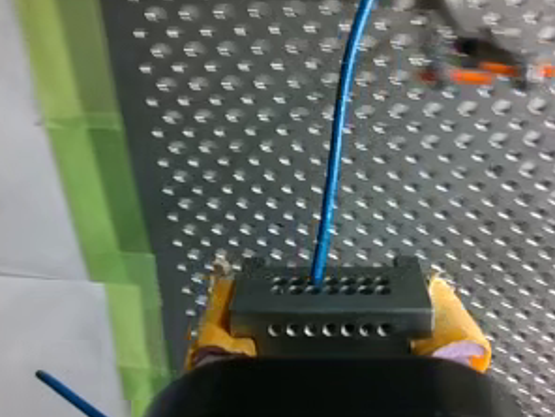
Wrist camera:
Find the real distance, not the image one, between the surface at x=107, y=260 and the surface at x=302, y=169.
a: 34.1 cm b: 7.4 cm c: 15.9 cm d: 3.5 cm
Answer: c
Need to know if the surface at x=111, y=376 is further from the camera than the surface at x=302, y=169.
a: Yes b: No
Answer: a
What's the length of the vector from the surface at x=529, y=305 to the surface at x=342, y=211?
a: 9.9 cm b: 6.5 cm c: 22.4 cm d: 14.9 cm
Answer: d
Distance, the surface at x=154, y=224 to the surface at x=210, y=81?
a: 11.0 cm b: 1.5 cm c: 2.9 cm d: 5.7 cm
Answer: a
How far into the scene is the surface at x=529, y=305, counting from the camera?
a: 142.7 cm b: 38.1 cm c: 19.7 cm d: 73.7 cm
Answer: b
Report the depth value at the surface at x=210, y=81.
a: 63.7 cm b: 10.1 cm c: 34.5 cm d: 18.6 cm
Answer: c
